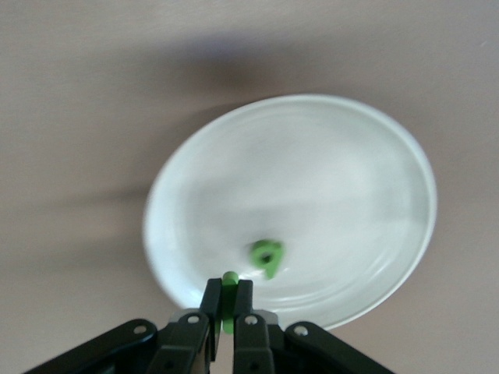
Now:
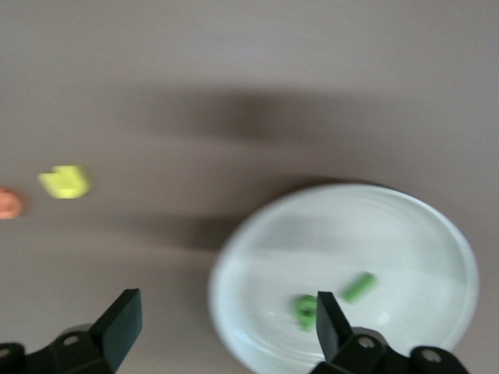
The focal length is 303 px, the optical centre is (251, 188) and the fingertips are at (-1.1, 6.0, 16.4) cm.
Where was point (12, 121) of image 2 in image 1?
out of view
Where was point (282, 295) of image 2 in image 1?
[234, 248]
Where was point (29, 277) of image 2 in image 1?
out of view
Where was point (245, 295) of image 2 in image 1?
[193, 258]
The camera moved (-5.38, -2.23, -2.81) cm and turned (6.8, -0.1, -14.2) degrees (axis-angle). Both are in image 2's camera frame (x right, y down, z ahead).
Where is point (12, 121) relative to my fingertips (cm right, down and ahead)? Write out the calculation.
In image 1: out of view, so can't triangulate
Depth ≈ 22.3 cm
Right of the camera ≈ -17.8 cm
Down from the camera ≈ -5.0 cm
From the fingertips = (right, down, depth) - fingertips = (-17.8, -5.0, 22.3) - (-1.1, 6.0, 16.4) = (-16.7, -11.0, 5.9) cm
Is that point where the fingertips would close? no
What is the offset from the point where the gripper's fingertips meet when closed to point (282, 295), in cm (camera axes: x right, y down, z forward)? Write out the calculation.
In image 1: (234, 248)
Lens distortion: small
With the camera's turn undone = (234, 248) rotated by (-6.8, 0.1, 14.2) degrees = (215, 280)
Shift in x = 215 - 282 = -67 px
Pixels from centre = 215 - 251 = -36 px
Depth = (focal length * move right - pixels from centre * move ahead) / shift = (303 * (-5.38) - (-36) * (-2.81)) / (-67) = (-1630.14 - 101.16) / (-67) = -1731.3 / (-67) = 25.8 cm
Right of the camera = (x - centre x) * depth / focal length = (282 - 251) * 25.8 / 303 = 2.6 cm
Down from the camera = (y - centre y) * depth / focal length = (295 - 188) * 25.8 / 303 = 9.1 cm
From the fingertips = (right, down, depth) - fingertips = (2.6, 9.1, 25.8) - (-1.1, 6.0, 16.4) = (3.7, 3.1, 9.4) cm
Is that point where the fingertips would close? no
